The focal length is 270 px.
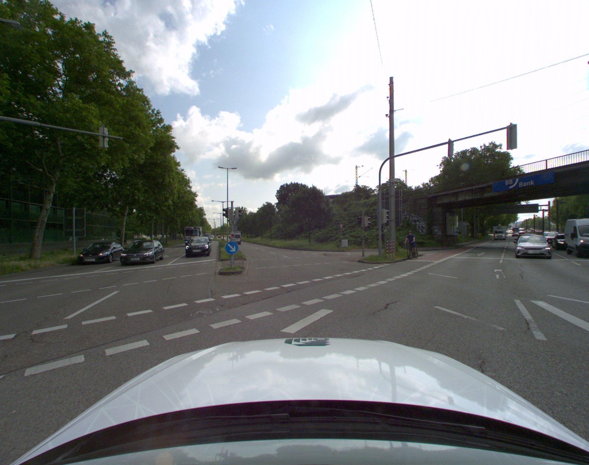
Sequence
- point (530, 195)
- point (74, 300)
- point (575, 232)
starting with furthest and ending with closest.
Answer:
point (530, 195), point (575, 232), point (74, 300)

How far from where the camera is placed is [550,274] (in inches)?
385

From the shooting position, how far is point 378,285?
8.27 m

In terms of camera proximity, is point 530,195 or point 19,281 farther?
point 530,195

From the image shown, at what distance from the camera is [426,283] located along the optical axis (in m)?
8.38

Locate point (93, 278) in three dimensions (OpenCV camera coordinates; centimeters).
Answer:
(-847, 192, 1175)

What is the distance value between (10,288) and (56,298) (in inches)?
148

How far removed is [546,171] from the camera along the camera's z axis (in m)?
21.5

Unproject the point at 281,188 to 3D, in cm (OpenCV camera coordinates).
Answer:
(-337, -1153, 7346)

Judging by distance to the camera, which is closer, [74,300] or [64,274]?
[74,300]

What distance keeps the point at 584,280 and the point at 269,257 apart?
644 inches

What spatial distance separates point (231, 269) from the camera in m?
12.9

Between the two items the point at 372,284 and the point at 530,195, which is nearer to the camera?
the point at 372,284

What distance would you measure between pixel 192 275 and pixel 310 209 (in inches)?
1050

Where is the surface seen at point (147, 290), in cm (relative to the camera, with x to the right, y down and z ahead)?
(-450, 176, 847)

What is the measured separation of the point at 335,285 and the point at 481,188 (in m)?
28.1

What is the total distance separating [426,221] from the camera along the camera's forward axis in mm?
34568

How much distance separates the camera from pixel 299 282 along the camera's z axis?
923 cm

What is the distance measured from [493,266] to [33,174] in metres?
31.2

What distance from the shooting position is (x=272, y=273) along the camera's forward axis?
1154 centimetres

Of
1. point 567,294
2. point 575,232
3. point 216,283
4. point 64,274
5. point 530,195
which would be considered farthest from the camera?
point 530,195

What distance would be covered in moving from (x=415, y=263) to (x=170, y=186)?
29.3 metres

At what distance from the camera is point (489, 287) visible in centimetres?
763
